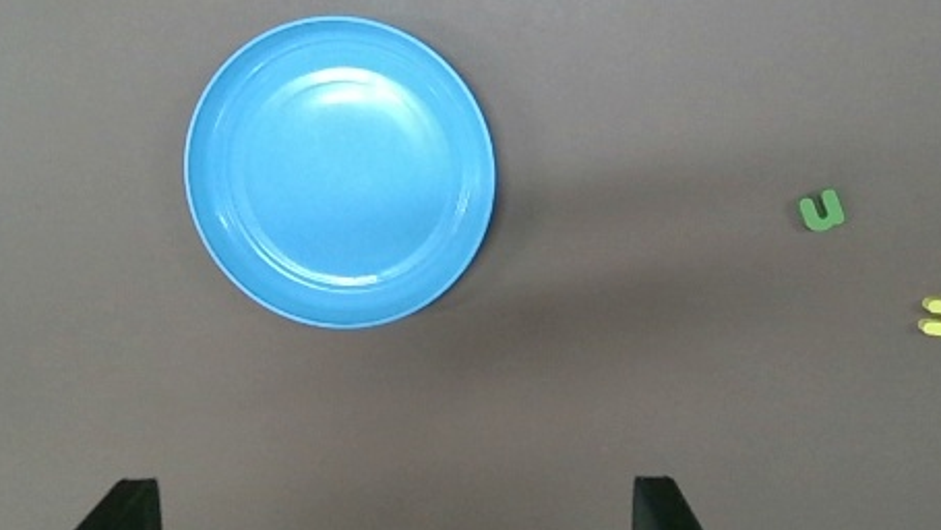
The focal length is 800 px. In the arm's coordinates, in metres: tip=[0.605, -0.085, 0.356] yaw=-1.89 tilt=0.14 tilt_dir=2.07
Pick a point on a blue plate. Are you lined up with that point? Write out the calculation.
Blue plate: at (340, 150)
Spot straight below the gripper: (486, 183)
Error right in the picture ≈ -0.095 m
Error up in the picture ≈ 0.020 m
Picture right, in the arm's axes = (cos(yaw), sin(yaw)) = (cos(-1.89), sin(-1.89)) = (-0.314, -0.949)
Picture up, in the arm's axes = (-sin(yaw), cos(yaw)) = (0.949, -0.314)
Move = error right × picture right + error up × picture up = -0.095 × (-0.314, -0.949) + 0.020 × (0.949, -0.314) = (0.049, 0.084) m
Goal = tip + move = (0.605, -0.085) + (0.049, 0.084) = (0.654, -0.001) m
Distance to move = √(0.049² + 0.084²) = 0.097 m
Lined up (within 0.02 m)? 0.097 ≥ 0.02, so no
